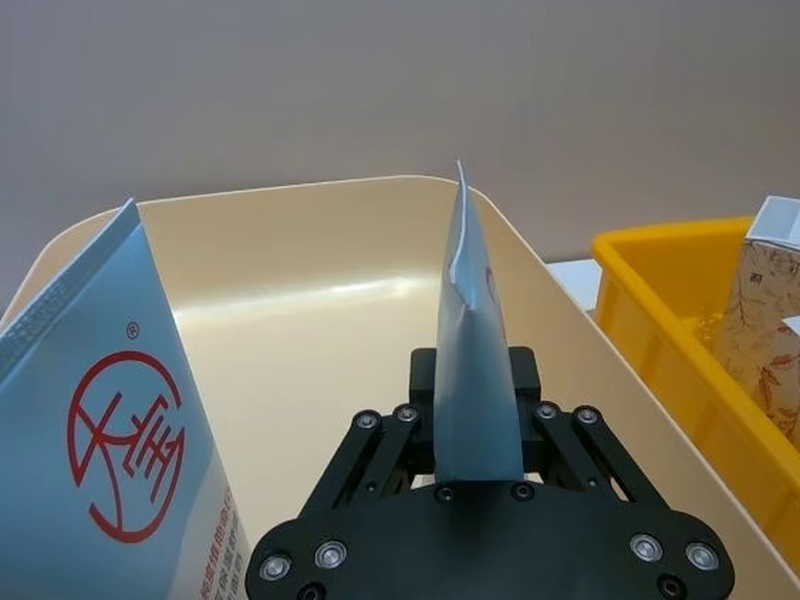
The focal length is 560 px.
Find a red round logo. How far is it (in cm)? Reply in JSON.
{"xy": [124, 435], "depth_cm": 11.2}
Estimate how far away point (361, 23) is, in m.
0.317
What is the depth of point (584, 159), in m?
0.400
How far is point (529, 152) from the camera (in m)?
0.388
